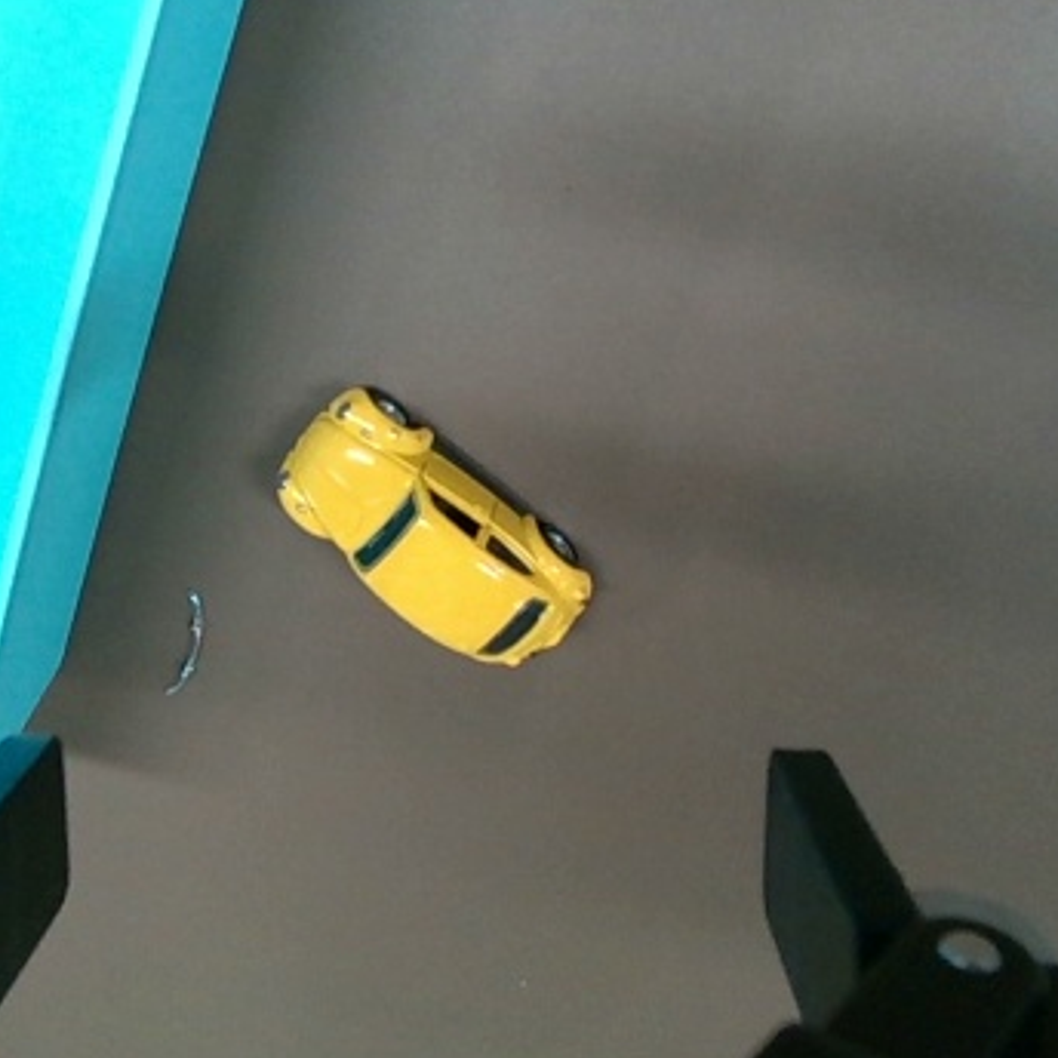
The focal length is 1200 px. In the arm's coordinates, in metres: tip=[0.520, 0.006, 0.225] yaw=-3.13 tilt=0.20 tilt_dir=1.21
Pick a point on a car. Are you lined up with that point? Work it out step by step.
Car: at (487, 579)
Spot straight below the gripper: (511, 363)
Gap right in the picture ≈ -0.007 m
Gap up in the picture ≈ -0.061 m
Picture right, in the arm's axes = (cos(yaw), sin(yaw)) = (cos(-3.13), sin(-3.13)) = (-1.000, -0.012)
Picture up, in the arm's axes = (-sin(yaw), cos(yaw)) = (0.012, -1.000)
Move = gap right · picture right + gap up · picture up = -0.007 · (-1.000, -0.012) + (-0.061) · (0.012, -1.000) = (0.006, 0.061) m
Target = tip + move = (0.520, 0.006) + (0.006, 0.061) = (0.526, 0.067) m
Distance to move = √(0.006² + 0.061²) = 0.061 m
Lined up (within 0.02 m)? 0.061 ≥ 0.02, so no
